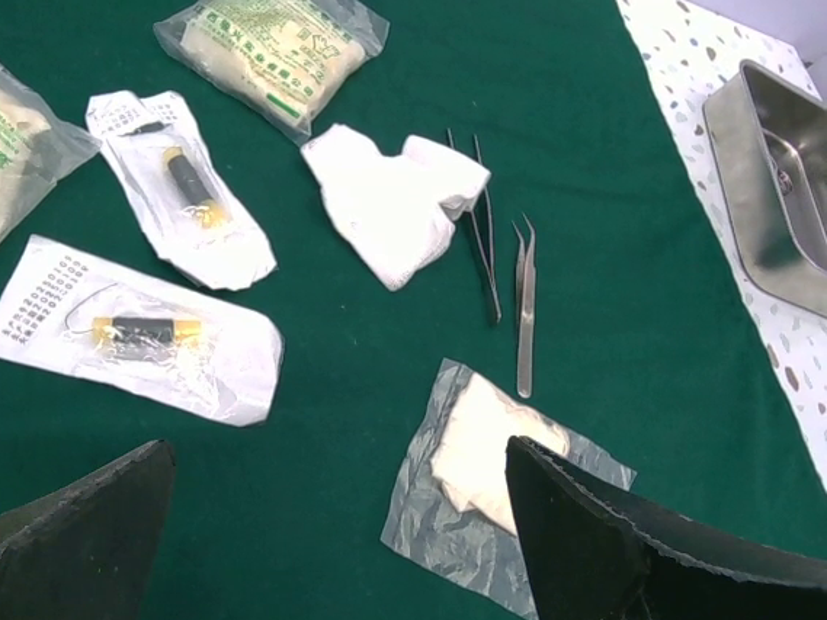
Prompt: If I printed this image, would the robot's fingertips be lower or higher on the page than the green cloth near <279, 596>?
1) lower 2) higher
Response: 2) higher

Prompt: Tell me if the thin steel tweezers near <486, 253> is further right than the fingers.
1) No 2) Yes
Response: 2) Yes

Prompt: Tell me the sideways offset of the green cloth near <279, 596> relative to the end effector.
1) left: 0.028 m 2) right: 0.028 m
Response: 1) left: 0.028 m

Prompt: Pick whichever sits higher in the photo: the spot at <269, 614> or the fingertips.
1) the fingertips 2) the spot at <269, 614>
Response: 1) the fingertips

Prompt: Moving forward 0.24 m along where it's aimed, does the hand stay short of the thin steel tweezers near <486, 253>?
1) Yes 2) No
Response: 2) No

